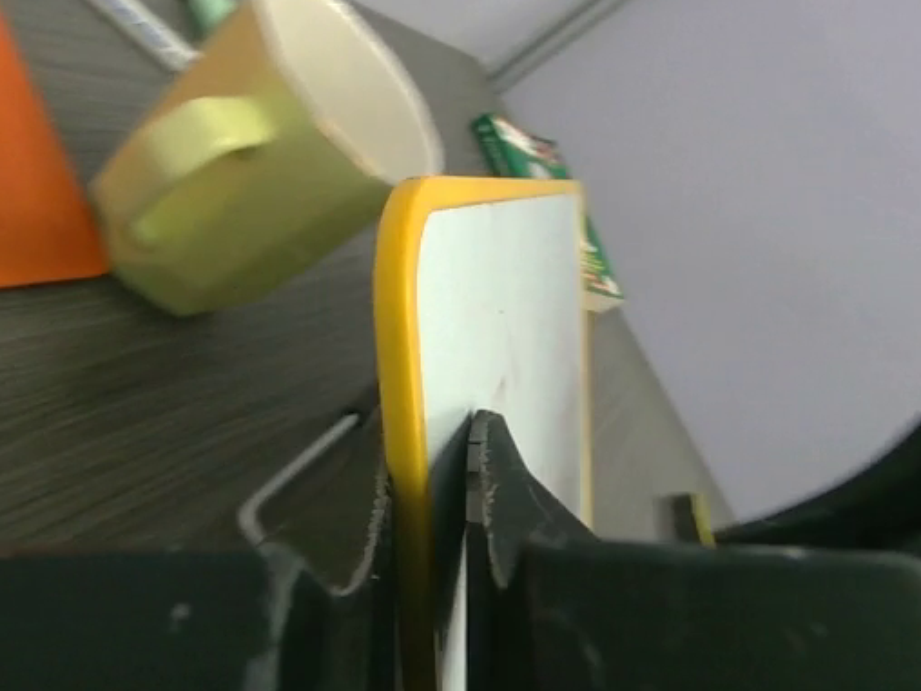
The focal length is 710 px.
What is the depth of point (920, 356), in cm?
72.2
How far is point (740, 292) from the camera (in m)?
0.785
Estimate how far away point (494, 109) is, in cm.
78.2
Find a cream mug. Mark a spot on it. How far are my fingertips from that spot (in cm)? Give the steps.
Where the fingertips would meet: pixel (435, 423), depth ≈ 14.9 cm
Cream mug: pixel (274, 149), depth ≈ 20.5 cm
Ahead = object depth - fingertip depth = 20.5 - 14.9 = 5.6 cm
Right of the fingertips ≈ -4.8 cm
Down from the fingertips ≈ -7.2 cm
Distance = sqrt(ahead^2 + right^2 + down^2) = sqrt(5.6^2 + (-4.8)^2 + (-7.2)^2) = 10.3 cm
